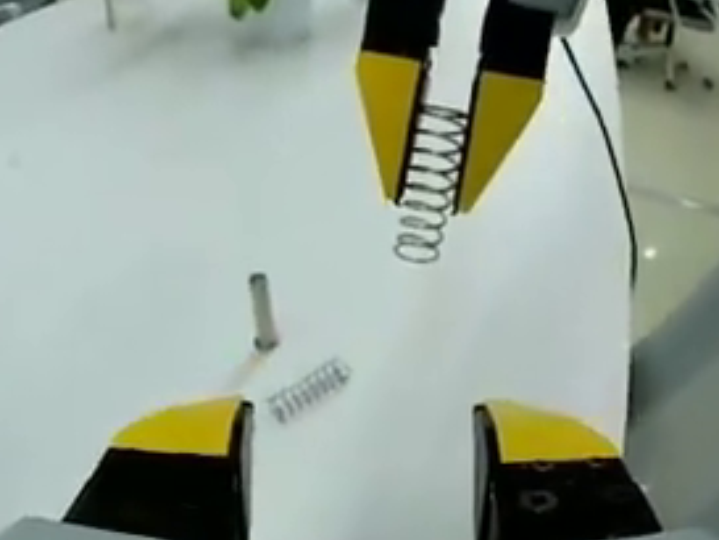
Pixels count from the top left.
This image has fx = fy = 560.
(1) what is distance of the point at (254, 320) to the camera
Solution: 0.374 m.
(2) Are the camera and the point at (512, 248) separated by more than 0.26 m?
Solution: Yes.
(3) What margin of depth does the point at (446, 251) have over the point at (275, 517)?
Solution: 0.164 m.
